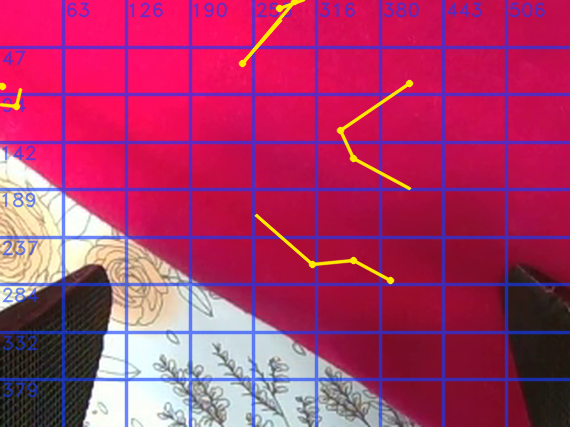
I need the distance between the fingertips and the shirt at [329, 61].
about 4.8 cm
